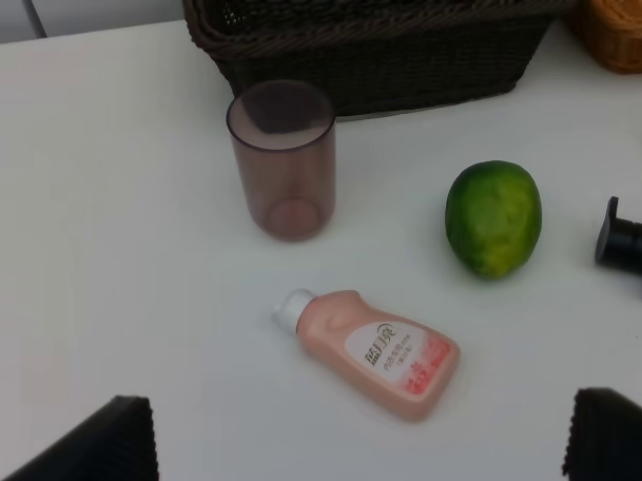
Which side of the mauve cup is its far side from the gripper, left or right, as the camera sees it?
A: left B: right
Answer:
A
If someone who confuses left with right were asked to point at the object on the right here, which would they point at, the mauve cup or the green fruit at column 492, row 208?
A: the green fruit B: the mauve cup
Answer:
B
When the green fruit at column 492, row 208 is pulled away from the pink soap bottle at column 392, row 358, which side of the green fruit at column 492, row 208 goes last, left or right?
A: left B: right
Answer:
A
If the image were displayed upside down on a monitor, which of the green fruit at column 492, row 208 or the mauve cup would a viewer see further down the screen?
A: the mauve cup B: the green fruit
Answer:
A
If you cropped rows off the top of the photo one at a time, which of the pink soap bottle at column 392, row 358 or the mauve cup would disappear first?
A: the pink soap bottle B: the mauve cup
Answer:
B
